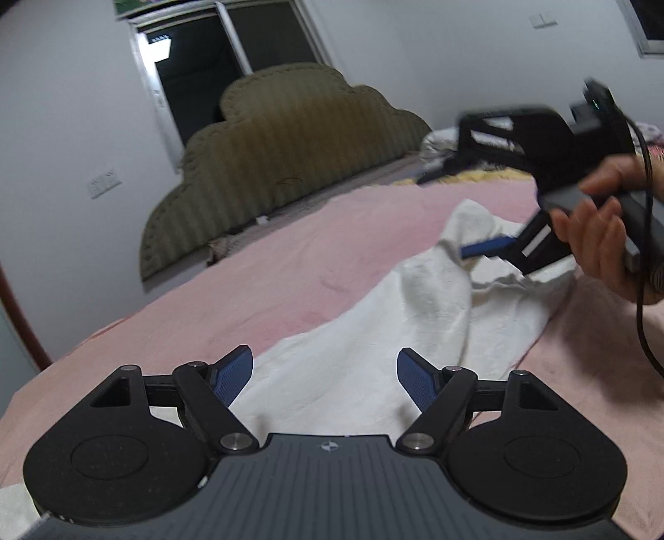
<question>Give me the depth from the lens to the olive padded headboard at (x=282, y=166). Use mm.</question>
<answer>Its depth is about 1567 millimeters.</answer>
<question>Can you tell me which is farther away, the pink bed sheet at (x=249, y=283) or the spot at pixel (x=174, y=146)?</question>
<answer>The spot at pixel (x=174, y=146), it's more distant.</answer>
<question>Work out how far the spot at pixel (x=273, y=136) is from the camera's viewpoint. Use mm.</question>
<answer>The spot at pixel (x=273, y=136) sits about 1510 millimeters away.</answer>
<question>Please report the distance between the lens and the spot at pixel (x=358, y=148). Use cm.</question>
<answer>The camera is 177.4 centimeters from the spot at pixel (x=358, y=148).</answer>
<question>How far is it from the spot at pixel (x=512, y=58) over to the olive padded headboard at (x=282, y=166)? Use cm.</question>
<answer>I'd say 163.8 centimeters.</answer>
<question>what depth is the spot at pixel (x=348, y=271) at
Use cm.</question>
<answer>42.8 centimeters, roughly.</answer>
